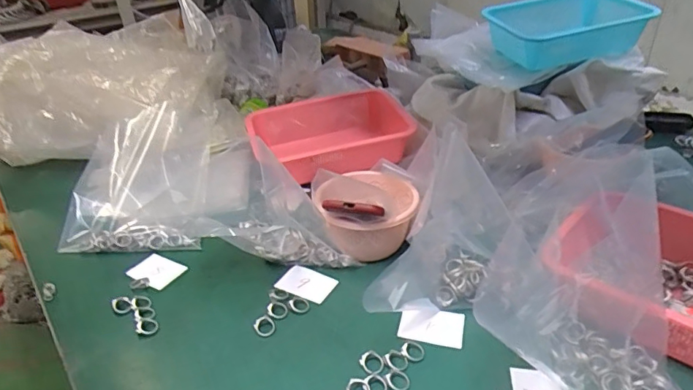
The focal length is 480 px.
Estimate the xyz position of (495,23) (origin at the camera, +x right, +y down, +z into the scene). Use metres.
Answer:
(0.284, -0.325, 0.913)

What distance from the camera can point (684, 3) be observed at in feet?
5.826

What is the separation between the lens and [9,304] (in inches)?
63.94

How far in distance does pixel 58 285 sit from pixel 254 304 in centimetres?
29.5

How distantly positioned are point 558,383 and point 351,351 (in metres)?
0.223

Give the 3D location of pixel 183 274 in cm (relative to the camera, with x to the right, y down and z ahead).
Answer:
(-23.3, 11.4, 69.0)

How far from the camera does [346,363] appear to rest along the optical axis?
538mm

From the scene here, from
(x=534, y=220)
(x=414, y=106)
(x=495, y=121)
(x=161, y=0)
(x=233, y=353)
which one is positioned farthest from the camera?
(x=161, y=0)

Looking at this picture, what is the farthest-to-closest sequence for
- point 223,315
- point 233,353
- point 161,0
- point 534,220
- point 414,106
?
1. point 161,0
2. point 414,106
3. point 534,220
4. point 223,315
5. point 233,353

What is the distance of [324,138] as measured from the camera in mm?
1026

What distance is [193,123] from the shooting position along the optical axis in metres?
0.972

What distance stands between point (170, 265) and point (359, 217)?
0.297 meters

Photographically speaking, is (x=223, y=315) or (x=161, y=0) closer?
(x=223, y=315)

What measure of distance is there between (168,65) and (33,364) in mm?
1048

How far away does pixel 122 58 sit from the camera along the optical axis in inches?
43.41

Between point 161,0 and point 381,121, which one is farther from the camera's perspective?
point 161,0

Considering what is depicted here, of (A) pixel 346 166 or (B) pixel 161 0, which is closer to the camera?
(A) pixel 346 166

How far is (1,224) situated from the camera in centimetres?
158.4

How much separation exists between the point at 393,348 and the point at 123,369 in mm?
310

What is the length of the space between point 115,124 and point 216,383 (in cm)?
58.7

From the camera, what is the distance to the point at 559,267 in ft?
1.916

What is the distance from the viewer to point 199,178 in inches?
34.75

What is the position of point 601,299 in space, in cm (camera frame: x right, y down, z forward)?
(29.4, 12.0, 55.3)
